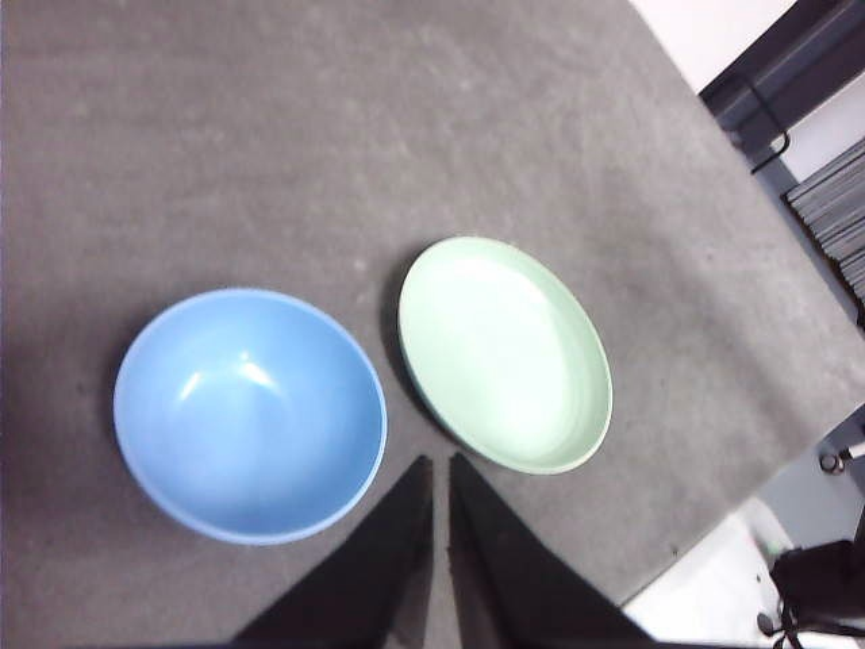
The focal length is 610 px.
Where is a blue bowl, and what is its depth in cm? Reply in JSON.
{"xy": [250, 419], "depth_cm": 36.2}
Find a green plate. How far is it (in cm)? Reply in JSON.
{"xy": [503, 350], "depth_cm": 49.5}
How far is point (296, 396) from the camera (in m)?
0.377
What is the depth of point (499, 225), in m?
0.580
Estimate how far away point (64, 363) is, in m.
0.328
